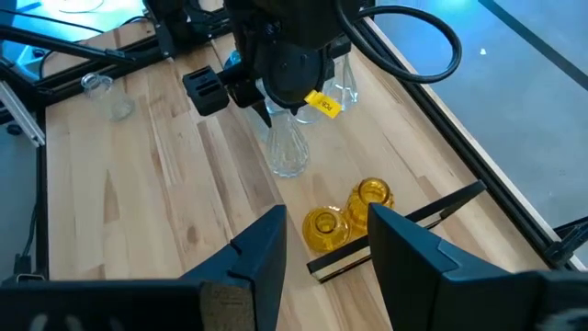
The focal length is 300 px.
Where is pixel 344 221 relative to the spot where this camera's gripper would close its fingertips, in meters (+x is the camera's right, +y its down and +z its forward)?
(0.043, 0.049, 0.248)

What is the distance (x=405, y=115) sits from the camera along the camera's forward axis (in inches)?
22.01

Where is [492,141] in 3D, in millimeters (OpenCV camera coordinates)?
(939, -116, 1435)

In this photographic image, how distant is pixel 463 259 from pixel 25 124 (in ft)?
2.743

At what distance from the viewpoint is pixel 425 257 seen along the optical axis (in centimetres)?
6.6

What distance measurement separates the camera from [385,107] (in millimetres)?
572

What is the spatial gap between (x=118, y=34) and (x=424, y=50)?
1591mm

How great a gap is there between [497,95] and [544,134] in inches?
11.48

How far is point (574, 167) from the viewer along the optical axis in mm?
1333

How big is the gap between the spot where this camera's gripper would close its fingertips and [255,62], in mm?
204

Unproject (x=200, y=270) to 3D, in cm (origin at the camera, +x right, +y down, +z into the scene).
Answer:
(-2.0, 2.2, 6.2)

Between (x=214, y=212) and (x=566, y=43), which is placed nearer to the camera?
(x=214, y=212)

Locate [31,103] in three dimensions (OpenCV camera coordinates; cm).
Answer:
(-59.6, -13.7, 65.6)

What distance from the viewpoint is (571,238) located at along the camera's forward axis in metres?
0.409

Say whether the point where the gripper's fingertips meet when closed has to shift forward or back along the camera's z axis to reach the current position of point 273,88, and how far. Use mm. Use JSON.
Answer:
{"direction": "forward", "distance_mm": 156}

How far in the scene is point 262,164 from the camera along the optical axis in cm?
55.1

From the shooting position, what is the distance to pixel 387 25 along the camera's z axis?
1882mm

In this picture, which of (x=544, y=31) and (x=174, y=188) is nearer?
(x=174, y=188)

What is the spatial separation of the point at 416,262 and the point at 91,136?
736 millimetres

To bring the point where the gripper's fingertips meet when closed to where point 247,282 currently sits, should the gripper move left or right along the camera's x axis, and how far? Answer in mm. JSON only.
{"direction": "left", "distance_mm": 20}

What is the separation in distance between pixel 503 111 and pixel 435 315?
70.20 inches

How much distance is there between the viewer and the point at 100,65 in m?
0.698

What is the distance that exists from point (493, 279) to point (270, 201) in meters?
0.480

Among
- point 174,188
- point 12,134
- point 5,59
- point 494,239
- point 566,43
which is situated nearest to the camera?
point 494,239

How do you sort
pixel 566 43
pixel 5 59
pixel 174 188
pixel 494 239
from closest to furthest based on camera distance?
1. pixel 494 239
2. pixel 174 188
3. pixel 5 59
4. pixel 566 43

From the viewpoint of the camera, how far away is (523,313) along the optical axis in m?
0.040
